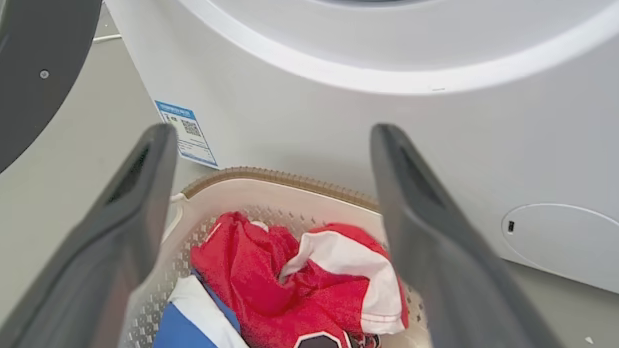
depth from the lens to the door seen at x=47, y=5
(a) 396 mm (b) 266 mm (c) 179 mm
a
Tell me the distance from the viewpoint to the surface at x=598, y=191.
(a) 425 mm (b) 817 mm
a
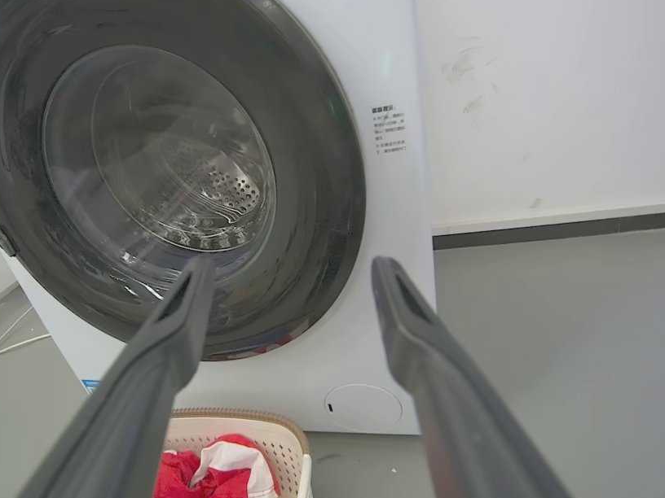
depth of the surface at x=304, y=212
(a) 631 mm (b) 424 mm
b
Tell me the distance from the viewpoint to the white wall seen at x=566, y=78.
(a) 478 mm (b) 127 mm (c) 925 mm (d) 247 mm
c
